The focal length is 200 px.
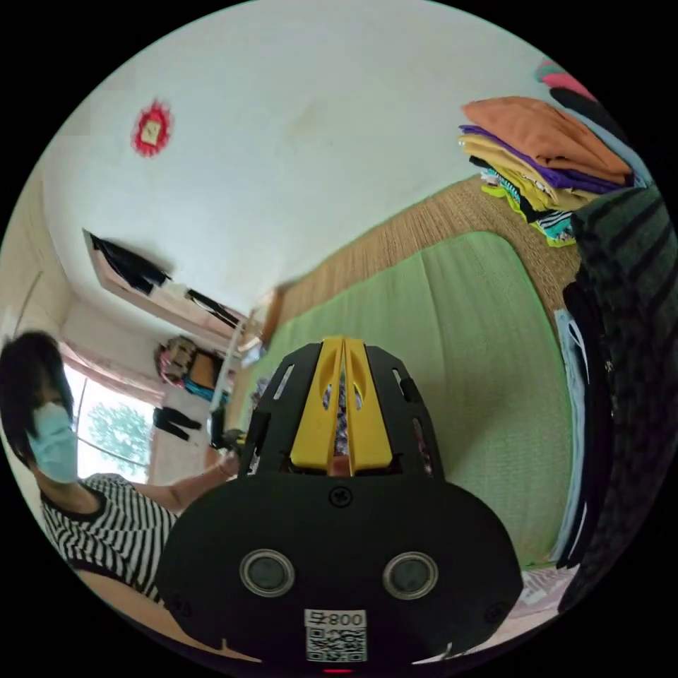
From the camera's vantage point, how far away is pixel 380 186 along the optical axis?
53.0 cm

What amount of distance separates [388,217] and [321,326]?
0.475 m

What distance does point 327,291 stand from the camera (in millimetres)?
733

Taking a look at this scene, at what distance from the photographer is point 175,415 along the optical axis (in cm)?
226.7

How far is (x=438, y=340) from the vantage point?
0.353m

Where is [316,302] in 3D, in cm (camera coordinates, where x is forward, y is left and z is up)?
(75.8, 9.6, 16.4)

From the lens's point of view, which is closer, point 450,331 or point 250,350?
point 450,331

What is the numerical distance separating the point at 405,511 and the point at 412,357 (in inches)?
14.31

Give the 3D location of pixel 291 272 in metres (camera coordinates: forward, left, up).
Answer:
(0.968, 0.255, 0.371)

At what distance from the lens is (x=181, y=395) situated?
2.436m

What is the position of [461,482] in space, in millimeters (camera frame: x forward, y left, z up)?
(225, -183, -208)

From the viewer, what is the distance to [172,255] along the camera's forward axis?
85.1cm

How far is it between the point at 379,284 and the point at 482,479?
0.502 m

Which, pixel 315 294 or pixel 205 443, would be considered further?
pixel 205 443

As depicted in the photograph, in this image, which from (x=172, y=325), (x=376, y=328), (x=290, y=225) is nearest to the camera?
(x=376, y=328)

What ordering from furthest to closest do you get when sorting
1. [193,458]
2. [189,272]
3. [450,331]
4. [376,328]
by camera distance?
1. [193,458]
2. [189,272]
3. [376,328]
4. [450,331]

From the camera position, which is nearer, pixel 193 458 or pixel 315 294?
pixel 315 294

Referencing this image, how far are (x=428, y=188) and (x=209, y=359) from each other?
2.797 meters

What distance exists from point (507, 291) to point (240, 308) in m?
1.475

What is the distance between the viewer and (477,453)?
9.06 inches

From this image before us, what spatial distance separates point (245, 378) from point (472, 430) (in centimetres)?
105.1

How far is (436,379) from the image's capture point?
12.90 inches

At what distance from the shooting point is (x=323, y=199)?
23.63 inches
